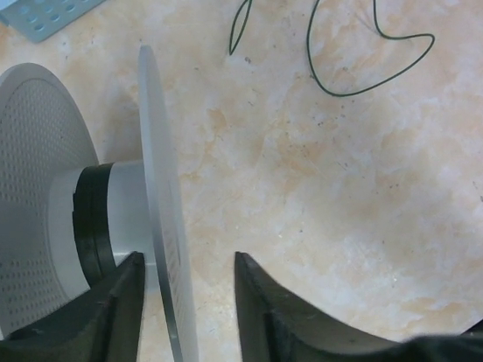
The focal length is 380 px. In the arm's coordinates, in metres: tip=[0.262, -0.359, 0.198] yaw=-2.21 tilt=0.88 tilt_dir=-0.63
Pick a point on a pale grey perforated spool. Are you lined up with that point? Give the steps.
Pale grey perforated spool: at (32, 144)
Spot straight below the gripper: (192, 234)
Gap right in the picture: about -0.074 m
Gap up in the picture: about 0.050 m
Picture right, in the arm's axes = (cos(yaw), sin(yaw)) = (cos(-2.21), sin(-2.21)) = (-0.597, -0.803)
Picture up, in the arm's axes = (-sin(yaw), cos(yaw)) = (0.803, -0.597)
Move = gap right * picture right + gap up * picture up = -0.074 * (-0.597, -0.803) + 0.050 * (0.803, -0.597) = (0.084, 0.030) m
Goal = tip + move = (0.262, -0.359) + (0.084, 0.030) = (0.346, -0.329) m
Length of the move = sqrt(0.084^2 + 0.030^2) = 0.089 m
Lined up (within 0.02 m)? 0.089 >= 0.02, so no
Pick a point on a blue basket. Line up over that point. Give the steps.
Blue basket: at (38, 17)
Spot straight below the gripper: (192, 234)
Gap right in the picture: about -0.118 m
Gap up in the picture: about 0.166 m
Picture right, in the arm's axes = (cos(yaw), sin(yaw)) = (cos(-2.21), sin(-2.21)) = (-0.597, -0.803)
Picture up, in the arm's axes = (-sin(yaw), cos(yaw)) = (0.803, -0.597)
Move = gap right * picture right + gap up * picture up = -0.118 * (-0.597, -0.803) + 0.166 * (0.803, -0.597) = (0.204, -0.004) m
Goal = tip + move = (0.262, -0.359) + (0.204, -0.004) = (0.466, -0.363) m
Length of the move = sqrt(0.204^2 + (-0.004)^2) = 0.204 m
Lined up before moving (within 0.02 m)? 0.204 >= 0.02, so no
